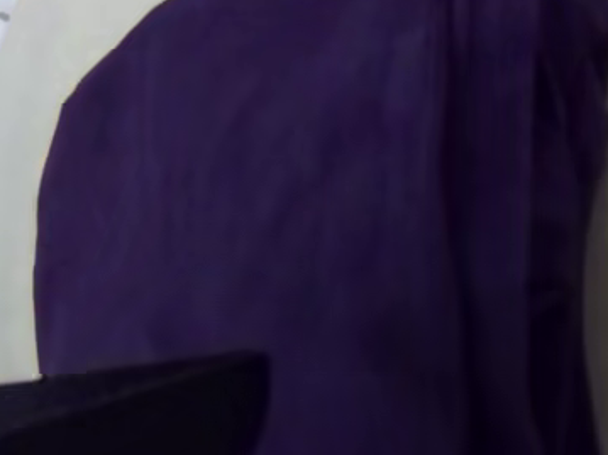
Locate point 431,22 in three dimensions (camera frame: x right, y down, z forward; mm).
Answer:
(24, -41, 109)

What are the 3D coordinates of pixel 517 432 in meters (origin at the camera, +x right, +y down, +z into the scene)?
(0.037, 0.038, 0.096)

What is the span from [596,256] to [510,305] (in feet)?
0.225

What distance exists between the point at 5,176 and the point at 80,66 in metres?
0.155

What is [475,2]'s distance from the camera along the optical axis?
0.351 ft

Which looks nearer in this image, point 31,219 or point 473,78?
point 473,78

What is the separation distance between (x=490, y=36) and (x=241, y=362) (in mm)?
76

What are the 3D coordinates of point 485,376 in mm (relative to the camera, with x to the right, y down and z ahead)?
(32, 27, 98)

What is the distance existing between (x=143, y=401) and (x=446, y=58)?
8.1cm

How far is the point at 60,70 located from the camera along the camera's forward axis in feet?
1.356

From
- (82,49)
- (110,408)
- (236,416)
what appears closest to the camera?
(110,408)

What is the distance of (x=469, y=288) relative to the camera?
101 millimetres

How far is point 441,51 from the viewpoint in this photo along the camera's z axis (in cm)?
10.7

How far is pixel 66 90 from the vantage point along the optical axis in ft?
1.302

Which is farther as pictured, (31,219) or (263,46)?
(31,219)

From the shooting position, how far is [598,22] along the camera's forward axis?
0.439 ft

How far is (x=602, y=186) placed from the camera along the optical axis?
0.489 ft

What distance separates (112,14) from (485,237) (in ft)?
1.128

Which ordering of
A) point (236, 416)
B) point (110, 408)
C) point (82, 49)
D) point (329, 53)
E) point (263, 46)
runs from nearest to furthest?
point (110, 408)
point (236, 416)
point (329, 53)
point (263, 46)
point (82, 49)

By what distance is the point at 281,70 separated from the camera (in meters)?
0.150

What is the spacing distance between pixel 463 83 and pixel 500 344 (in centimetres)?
5.0

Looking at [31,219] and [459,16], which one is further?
[31,219]

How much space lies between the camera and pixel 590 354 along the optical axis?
0.147 metres
